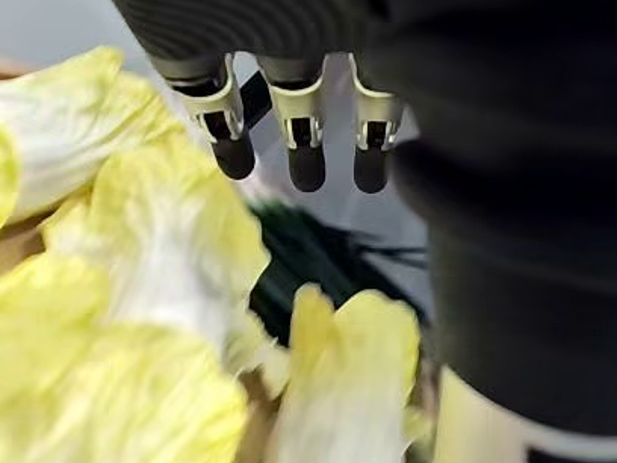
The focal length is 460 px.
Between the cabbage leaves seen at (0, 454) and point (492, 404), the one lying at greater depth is the cabbage leaves seen at (0, 454).
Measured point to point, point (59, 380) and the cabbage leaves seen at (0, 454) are two centimetres apart.
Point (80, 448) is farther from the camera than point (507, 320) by six centimetres.
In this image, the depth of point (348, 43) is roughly eight centimetres.
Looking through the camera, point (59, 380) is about thirteen centimetres away.
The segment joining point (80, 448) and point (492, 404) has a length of ten centimetres.
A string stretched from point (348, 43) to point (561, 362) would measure six centimetres.
